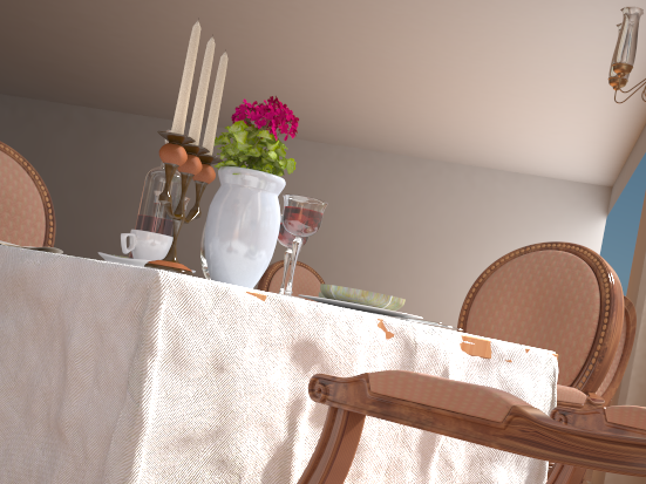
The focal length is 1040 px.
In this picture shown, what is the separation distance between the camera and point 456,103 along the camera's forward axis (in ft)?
47.6

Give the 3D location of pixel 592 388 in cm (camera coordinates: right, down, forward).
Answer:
(55, 30, 211)

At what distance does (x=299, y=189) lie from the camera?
19518 millimetres

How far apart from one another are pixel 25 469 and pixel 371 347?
0.43m

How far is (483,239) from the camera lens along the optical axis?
1878 centimetres

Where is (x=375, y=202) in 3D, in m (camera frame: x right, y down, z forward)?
(0.97, -0.72, 19.23)

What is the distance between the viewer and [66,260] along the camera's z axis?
1183 mm

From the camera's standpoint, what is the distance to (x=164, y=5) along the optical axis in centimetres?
1241

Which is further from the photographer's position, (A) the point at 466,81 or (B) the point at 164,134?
(A) the point at 466,81

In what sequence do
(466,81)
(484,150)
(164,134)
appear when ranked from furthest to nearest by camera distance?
(484,150), (466,81), (164,134)

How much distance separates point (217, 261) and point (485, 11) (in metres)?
9.40

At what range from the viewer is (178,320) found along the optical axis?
3.53ft

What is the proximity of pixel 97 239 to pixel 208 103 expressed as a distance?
4.03 m

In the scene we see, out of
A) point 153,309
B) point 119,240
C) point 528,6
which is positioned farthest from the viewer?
point 119,240

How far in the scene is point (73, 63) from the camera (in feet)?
54.8

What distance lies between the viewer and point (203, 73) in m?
1.39

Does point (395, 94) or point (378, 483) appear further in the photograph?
point (395, 94)

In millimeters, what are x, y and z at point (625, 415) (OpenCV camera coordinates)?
(395, 226, 1342)

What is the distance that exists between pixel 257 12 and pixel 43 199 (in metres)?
9.95

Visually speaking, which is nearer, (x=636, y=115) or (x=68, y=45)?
(x=636, y=115)

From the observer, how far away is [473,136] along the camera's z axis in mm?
16440

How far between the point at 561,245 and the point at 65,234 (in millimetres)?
18837

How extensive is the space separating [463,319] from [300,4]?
31.0 ft
